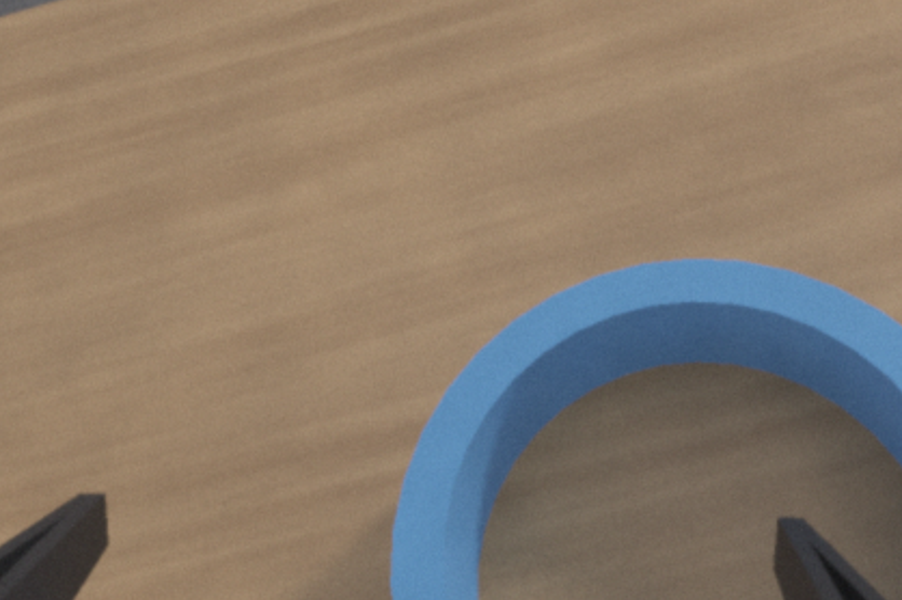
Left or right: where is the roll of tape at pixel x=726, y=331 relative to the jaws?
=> I'm going with right.
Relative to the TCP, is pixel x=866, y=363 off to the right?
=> yes
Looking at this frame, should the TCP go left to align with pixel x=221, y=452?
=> yes
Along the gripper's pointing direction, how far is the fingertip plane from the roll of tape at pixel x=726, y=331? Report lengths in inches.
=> Roughly 1.7 inches.
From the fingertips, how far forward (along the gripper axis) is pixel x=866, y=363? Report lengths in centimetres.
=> Around 2.6 centimetres to go.
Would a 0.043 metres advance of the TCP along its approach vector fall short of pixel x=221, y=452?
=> yes
